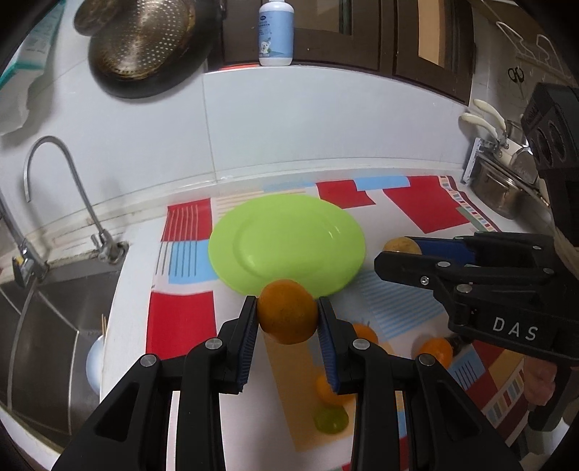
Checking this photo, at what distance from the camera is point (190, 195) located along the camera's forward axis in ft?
1.24

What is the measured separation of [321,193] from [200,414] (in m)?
0.40

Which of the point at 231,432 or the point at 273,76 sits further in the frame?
the point at 273,76

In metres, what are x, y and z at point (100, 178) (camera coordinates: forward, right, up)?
(0.302, -0.359, 0.129)

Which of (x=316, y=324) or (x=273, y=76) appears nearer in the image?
(x=316, y=324)

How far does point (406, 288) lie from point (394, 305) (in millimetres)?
36

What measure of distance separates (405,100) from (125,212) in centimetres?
62.4

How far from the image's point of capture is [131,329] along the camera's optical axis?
212 mm

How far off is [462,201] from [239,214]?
0.55 meters

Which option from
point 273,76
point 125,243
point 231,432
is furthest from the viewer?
point 125,243

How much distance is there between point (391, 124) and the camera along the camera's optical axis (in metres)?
0.39

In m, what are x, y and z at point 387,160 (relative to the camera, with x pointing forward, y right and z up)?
(0.446, 0.230, 0.196)

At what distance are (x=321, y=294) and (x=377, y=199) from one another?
27.5 centimetres

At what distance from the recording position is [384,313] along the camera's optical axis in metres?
0.23

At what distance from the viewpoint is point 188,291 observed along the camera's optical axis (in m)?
0.26

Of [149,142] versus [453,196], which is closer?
[149,142]

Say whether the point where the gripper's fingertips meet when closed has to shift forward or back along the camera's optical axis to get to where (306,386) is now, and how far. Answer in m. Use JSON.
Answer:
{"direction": "forward", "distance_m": 0.049}

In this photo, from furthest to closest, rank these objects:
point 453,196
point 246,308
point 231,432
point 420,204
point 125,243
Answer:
point 453,196
point 420,204
point 125,243
point 231,432
point 246,308

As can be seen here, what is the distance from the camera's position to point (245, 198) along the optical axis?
0.39 m

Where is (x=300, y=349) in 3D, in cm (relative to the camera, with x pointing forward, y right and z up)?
(20.8, 1.3, -10.5)

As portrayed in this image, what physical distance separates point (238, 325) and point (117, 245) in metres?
0.39

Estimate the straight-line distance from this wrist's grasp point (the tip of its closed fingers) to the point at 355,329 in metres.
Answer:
0.09

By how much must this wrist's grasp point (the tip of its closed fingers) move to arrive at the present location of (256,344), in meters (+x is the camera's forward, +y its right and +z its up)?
(0.081, -0.031, -0.067)

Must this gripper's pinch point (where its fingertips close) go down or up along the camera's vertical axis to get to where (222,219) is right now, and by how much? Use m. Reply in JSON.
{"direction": "up", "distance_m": 0.076}

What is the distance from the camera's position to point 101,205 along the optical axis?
13.13 inches

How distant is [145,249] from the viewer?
0.32 metres

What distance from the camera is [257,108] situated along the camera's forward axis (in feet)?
1.04
